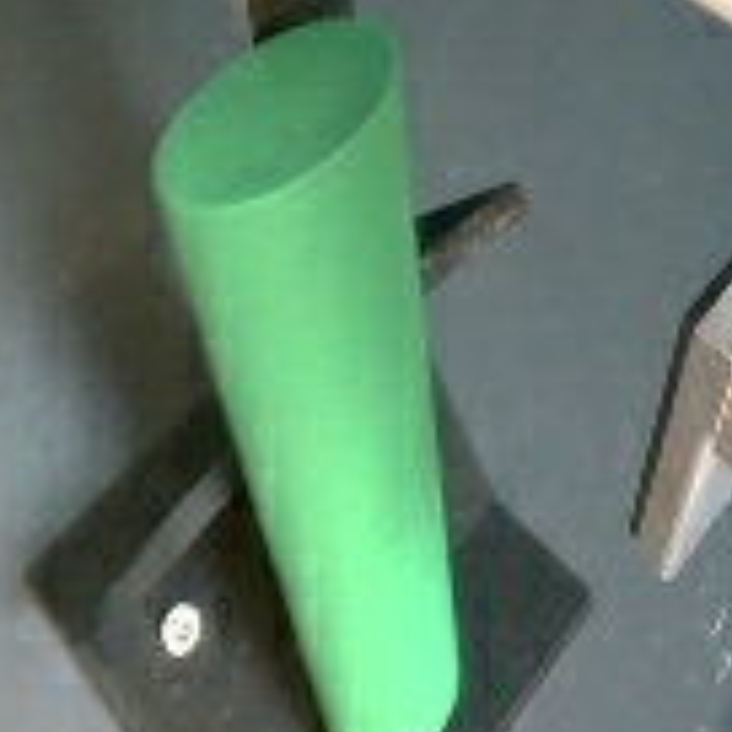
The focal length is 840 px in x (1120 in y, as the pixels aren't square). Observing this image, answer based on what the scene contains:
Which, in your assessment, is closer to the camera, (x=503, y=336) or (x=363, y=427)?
(x=363, y=427)

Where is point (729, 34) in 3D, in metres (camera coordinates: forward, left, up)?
(0.343, -0.149, 0.102)

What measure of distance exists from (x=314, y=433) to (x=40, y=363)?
0.099 m

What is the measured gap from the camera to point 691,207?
33.1cm

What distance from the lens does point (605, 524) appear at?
30.5cm

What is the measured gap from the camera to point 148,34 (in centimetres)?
23.2

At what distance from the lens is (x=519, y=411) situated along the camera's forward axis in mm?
287

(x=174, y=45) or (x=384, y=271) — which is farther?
(x=174, y=45)

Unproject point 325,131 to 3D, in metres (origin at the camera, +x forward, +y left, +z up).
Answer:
(0.129, 0.006, 0.026)

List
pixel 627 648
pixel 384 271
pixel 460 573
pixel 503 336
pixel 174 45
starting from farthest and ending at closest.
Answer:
pixel 627 648 → pixel 503 336 → pixel 460 573 → pixel 174 45 → pixel 384 271

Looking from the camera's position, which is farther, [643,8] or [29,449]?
[643,8]

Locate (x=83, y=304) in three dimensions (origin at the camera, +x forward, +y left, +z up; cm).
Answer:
(22.2, 7.2, 1.1)

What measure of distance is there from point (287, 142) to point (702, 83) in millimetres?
259

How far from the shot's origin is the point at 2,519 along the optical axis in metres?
0.211

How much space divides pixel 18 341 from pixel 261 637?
0.279 ft

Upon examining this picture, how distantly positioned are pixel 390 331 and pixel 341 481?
2.5 centimetres

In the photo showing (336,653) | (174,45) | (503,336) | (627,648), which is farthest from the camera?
(627,648)

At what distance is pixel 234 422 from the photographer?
0.153 metres

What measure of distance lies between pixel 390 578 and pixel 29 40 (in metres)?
0.134

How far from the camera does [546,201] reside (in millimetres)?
295

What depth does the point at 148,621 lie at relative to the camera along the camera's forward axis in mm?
219

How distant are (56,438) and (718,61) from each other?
0.275 m

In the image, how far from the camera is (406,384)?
0.521 ft
